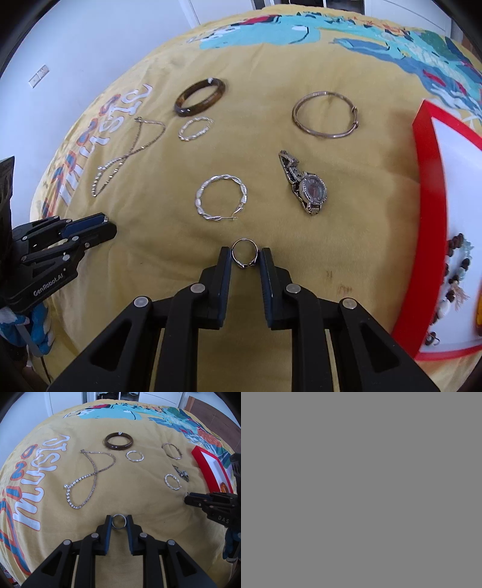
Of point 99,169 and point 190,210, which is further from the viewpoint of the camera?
point 99,169

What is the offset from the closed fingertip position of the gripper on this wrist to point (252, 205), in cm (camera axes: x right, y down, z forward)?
(0.4, -3.7, 0.4)

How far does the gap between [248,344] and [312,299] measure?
0.191 feet

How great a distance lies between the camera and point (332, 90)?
167mm

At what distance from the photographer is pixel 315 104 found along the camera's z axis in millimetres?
164

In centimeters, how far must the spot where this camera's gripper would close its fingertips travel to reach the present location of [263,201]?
4.1

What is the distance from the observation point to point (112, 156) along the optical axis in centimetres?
20.4

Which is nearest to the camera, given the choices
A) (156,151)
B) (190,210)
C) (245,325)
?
(245,325)

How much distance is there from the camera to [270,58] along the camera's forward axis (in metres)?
0.22

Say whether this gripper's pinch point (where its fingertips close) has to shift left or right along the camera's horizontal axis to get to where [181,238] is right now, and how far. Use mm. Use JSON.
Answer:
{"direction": "left", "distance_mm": 49}

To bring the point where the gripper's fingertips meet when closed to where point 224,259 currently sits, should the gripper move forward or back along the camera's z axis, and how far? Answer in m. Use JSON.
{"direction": "back", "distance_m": 0.027}

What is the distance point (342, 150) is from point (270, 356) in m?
0.16

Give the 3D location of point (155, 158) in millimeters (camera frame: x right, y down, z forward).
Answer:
(-96, -50, 178)

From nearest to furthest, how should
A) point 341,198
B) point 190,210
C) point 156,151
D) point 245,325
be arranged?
1. point 245,325
2. point 341,198
3. point 190,210
4. point 156,151

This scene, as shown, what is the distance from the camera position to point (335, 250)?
10.6 centimetres

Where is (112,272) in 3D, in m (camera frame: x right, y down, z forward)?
(-0.120, 0.061, 0.129)

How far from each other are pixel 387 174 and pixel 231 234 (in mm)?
132

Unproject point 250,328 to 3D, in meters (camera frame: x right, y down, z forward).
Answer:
(0.003, 0.075, 0.097)

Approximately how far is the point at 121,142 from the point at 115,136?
0.04 meters

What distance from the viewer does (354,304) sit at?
2.49 inches

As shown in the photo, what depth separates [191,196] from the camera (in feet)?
0.48

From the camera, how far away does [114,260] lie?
134 mm

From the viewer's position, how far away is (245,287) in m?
0.11

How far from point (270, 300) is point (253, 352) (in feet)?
0.17

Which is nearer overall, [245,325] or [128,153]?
[245,325]

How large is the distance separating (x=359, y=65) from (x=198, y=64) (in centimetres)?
28.4

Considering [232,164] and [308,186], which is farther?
[232,164]
